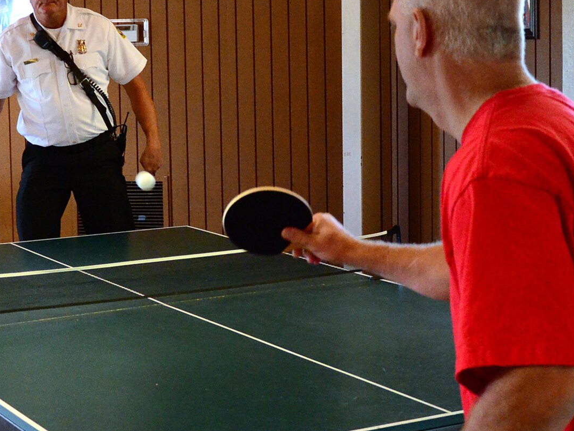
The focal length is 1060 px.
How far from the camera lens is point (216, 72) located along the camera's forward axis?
6.62m

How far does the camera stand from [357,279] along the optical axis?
3.25m

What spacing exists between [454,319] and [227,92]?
5514 mm

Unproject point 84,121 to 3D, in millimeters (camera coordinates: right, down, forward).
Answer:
(-927, -428, 4798)

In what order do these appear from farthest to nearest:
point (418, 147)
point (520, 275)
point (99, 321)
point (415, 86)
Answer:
point (418, 147)
point (99, 321)
point (415, 86)
point (520, 275)

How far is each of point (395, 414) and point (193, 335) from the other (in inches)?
29.7

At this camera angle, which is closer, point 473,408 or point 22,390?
point 473,408

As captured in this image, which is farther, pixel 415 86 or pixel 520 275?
pixel 415 86

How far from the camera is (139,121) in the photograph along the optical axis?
502cm

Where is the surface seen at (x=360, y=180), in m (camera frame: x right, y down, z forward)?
(0.42, -0.20, 6.04)

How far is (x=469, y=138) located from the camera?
1.21m

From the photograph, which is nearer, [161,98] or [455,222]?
[455,222]

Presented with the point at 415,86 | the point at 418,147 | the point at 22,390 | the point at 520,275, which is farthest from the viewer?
the point at 418,147

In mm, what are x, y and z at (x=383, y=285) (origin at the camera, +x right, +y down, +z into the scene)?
(284, 208, 3132)

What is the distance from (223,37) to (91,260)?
3.17 metres

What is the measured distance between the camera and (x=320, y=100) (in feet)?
21.2

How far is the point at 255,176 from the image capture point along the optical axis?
21.9 feet

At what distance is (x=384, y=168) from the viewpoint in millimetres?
6139

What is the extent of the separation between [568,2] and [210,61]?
227cm

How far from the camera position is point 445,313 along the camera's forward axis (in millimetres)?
2769

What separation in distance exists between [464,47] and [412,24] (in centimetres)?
7

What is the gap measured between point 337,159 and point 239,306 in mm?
3620

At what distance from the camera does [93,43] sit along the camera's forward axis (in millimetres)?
4982
